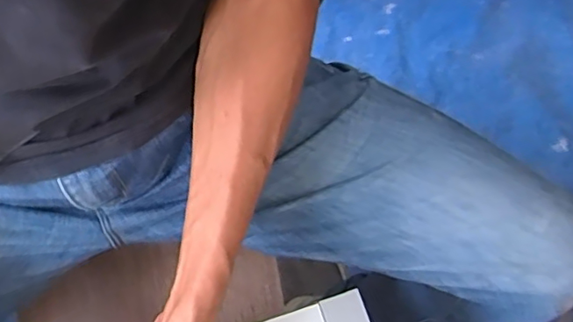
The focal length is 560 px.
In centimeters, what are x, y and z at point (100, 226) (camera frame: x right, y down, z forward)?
(-14.8, 5.2, 42.7)

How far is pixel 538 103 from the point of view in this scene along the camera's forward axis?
112.1 cm

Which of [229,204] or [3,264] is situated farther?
[3,264]

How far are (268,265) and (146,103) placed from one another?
21.9cm

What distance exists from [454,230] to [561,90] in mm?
781

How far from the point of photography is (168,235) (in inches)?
17.67

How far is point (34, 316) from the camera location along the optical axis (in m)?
0.478

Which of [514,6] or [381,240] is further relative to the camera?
[514,6]

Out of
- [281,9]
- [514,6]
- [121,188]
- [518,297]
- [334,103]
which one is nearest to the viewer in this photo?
[281,9]

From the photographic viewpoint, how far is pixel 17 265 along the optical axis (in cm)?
43.2

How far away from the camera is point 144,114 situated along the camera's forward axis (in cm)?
37.1

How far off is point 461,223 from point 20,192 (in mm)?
348

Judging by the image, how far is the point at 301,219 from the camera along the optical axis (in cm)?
46.3

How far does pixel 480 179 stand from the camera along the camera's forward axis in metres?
0.478

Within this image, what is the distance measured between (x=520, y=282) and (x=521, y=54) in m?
0.733

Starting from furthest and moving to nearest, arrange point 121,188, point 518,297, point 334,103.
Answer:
point 518,297
point 334,103
point 121,188

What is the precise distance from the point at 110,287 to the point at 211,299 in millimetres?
194

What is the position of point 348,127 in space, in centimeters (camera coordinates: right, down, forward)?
(4.8, -2.5, 45.2)

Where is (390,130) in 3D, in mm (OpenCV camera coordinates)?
(82, -23, 464)

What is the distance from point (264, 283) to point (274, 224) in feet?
0.292

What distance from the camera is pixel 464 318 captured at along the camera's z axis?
0.593 metres

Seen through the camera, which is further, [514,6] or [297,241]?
[514,6]

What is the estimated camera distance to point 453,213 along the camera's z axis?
1.560 feet
